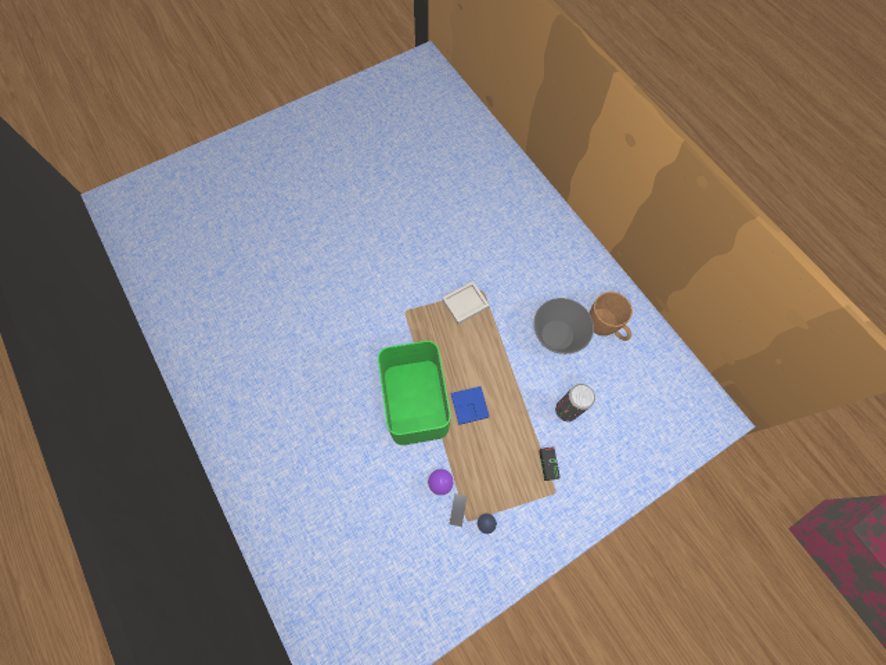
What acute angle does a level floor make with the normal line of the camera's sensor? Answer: ~69 degrees
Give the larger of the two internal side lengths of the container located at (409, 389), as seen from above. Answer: ~18 centimetres
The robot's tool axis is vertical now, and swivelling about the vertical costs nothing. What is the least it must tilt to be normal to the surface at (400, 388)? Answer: ~0 degrees
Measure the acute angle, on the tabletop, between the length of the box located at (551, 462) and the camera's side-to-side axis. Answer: ~83 degrees
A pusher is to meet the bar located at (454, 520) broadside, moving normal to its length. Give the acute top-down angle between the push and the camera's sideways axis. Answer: ~8 degrees
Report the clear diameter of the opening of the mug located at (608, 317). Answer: ~8 centimetres
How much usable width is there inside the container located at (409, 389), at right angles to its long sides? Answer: ~12 centimetres
